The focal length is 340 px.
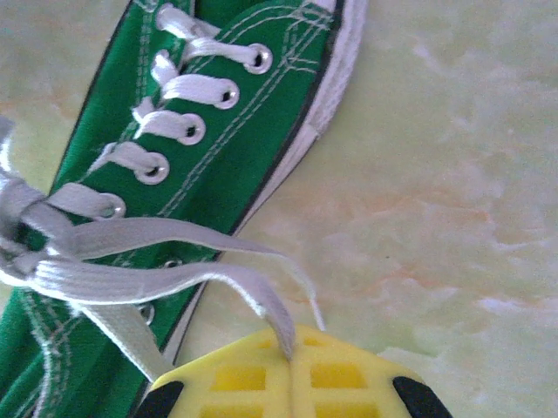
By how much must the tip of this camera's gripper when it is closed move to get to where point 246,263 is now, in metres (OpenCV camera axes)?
(-0.017, -0.014, 0.051)

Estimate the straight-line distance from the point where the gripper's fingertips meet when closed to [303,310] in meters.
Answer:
0.048

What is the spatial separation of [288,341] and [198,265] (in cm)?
2.5

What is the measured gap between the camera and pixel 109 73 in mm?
127

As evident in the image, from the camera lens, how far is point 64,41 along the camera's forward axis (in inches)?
6.34

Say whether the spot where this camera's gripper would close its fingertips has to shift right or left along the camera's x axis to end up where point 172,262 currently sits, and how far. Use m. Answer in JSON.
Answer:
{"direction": "left", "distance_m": 0.038}

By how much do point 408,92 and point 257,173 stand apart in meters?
0.079

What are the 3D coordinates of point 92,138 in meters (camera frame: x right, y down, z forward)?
(-0.070, -0.027, 0.125)

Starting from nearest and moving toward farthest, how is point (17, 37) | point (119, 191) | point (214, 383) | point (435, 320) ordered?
point (214, 383), point (119, 191), point (435, 320), point (17, 37)

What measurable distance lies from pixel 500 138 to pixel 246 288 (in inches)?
5.09

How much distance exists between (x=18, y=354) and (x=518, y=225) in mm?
190

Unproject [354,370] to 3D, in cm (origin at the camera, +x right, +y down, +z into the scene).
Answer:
(1.5, 3.3, 7.0)

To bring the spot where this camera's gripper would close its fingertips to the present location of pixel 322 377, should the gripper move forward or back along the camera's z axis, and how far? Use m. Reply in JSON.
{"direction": "back", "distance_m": 0.022}

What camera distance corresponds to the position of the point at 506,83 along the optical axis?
143mm

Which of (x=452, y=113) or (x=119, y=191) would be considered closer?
(x=119, y=191)

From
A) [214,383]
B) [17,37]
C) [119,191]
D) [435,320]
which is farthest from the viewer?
[17,37]

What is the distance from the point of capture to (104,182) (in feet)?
0.314

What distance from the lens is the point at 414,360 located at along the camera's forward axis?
0.135 metres

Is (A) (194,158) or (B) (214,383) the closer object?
(B) (214,383)

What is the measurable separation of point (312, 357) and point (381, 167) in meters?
0.094

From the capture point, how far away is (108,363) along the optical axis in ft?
0.339

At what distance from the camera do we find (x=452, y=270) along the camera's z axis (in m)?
0.137

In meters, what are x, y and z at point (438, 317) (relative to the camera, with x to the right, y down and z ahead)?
(0.063, 0.043, 0.136)

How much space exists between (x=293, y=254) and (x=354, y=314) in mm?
35

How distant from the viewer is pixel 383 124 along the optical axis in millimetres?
145

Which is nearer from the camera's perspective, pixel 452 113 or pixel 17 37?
pixel 452 113

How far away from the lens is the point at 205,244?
10.6 centimetres
